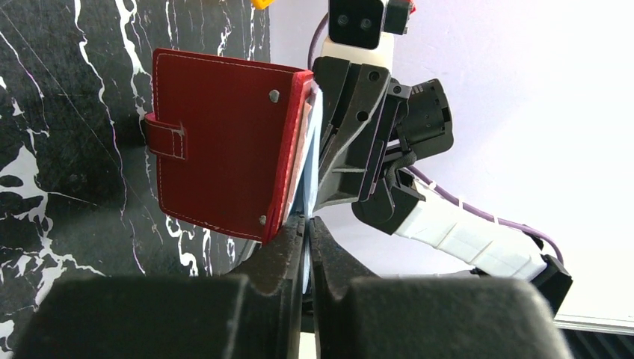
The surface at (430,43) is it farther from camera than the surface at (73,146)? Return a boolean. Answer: True
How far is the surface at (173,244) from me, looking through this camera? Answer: Approx. 0.263 m.
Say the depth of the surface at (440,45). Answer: Approx. 0.552 m.
